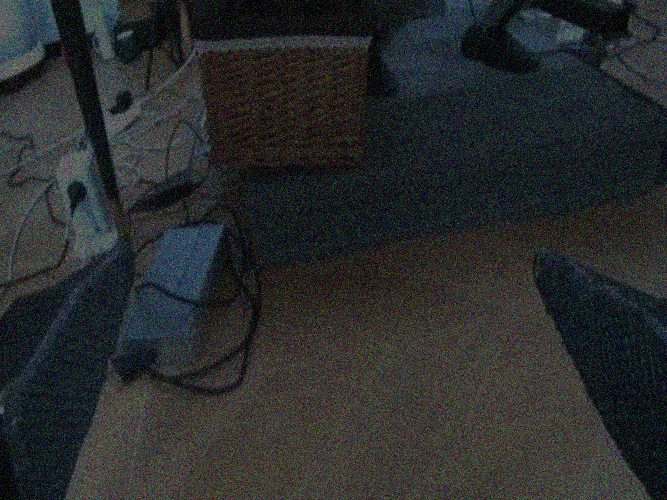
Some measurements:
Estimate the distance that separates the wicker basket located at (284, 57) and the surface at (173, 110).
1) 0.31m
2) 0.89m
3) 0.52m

2)

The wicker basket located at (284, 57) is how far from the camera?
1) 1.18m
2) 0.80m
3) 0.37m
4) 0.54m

2)

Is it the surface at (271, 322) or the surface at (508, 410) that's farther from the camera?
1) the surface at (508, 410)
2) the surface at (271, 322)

2)

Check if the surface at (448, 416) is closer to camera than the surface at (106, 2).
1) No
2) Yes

2)

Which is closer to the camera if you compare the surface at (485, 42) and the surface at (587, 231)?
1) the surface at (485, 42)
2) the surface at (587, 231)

2)

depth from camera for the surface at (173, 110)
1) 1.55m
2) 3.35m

1)

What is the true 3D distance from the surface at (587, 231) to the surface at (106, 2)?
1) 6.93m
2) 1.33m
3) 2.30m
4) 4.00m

3)

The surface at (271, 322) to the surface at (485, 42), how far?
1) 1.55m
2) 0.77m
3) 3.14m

2)

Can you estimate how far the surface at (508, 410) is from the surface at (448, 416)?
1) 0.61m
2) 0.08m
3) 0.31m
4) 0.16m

2)

